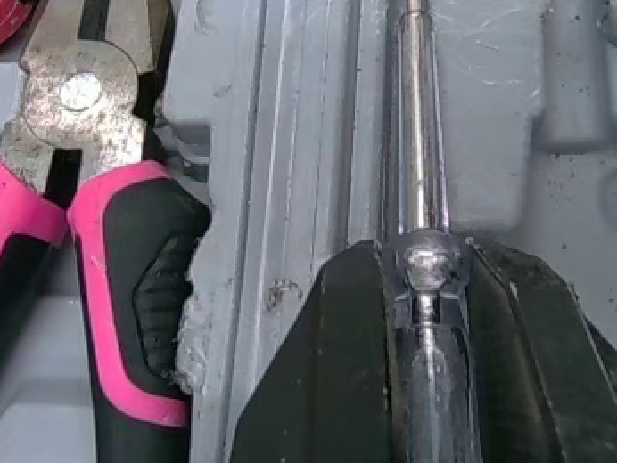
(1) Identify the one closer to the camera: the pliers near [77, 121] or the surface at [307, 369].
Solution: surface at [307, 369]
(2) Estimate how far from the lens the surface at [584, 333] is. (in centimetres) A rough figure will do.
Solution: 7
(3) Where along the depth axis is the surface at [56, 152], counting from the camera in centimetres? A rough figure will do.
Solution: 12
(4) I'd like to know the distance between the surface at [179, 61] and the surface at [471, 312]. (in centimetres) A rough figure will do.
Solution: 7
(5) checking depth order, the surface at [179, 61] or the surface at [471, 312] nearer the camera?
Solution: surface at [471, 312]
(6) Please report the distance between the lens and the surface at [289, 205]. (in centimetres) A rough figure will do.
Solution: 11
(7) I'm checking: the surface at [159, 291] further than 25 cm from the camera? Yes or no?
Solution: no
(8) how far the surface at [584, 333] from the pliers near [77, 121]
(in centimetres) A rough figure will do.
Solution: 9
